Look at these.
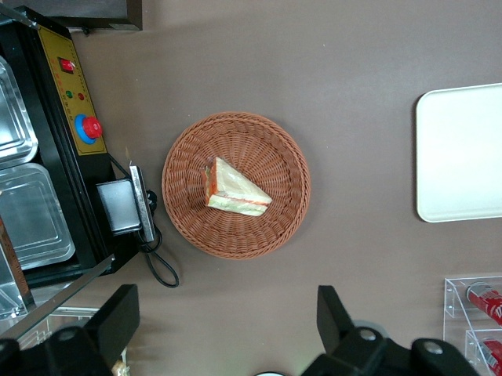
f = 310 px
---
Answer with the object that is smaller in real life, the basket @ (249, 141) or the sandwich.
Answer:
The sandwich.
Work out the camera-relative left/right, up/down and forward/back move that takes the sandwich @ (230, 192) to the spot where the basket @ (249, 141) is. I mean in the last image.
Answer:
1.3 inches to the right, then 4.0 inches up, then 3.3 inches forward.
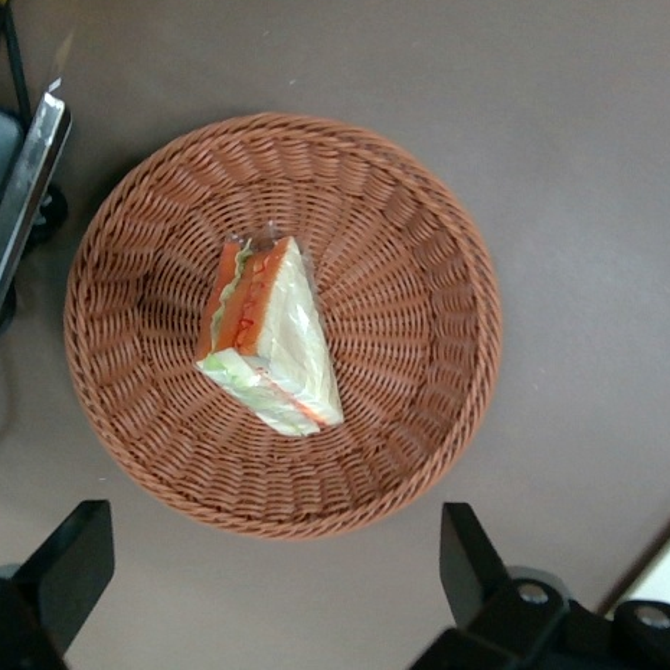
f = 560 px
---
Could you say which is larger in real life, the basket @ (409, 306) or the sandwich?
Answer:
The basket.
